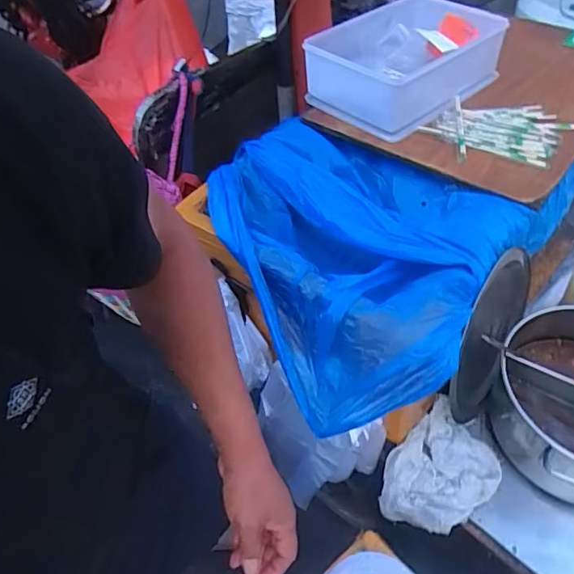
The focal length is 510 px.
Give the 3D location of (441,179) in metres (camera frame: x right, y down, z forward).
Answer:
(0.287, -0.200, 0.933)

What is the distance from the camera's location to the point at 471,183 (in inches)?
35.53

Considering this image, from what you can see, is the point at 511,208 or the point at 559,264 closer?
the point at 511,208

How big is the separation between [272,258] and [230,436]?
0.34 meters

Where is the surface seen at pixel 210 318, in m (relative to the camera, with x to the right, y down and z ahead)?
(-0.077, 0.031, 0.531)

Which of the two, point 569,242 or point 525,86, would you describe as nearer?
point 525,86

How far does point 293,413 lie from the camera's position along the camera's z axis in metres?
0.91

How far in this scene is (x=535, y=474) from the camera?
34.18 inches

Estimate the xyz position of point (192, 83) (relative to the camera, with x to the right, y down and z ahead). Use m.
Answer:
(-0.191, -0.411, 1.026)

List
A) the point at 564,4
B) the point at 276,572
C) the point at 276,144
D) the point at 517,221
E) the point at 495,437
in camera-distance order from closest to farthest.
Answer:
the point at 276,572
the point at 517,221
the point at 495,437
the point at 276,144
the point at 564,4

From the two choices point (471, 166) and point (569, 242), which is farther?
point (569, 242)

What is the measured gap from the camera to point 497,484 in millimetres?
843

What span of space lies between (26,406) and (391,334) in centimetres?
49.6

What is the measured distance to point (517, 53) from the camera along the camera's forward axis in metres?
1.14

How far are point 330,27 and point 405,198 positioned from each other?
0.47 metres

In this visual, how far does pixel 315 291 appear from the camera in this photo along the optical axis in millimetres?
768

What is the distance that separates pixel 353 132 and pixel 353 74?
0.376ft

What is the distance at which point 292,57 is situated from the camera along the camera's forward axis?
3.669 ft

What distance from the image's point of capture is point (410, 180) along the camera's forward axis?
3.163 feet

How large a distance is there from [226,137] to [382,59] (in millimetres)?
395

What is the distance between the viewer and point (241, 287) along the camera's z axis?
91.2 centimetres

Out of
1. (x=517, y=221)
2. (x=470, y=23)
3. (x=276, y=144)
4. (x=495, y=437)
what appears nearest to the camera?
(x=517, y=221)

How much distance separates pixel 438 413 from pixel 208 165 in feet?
2.35
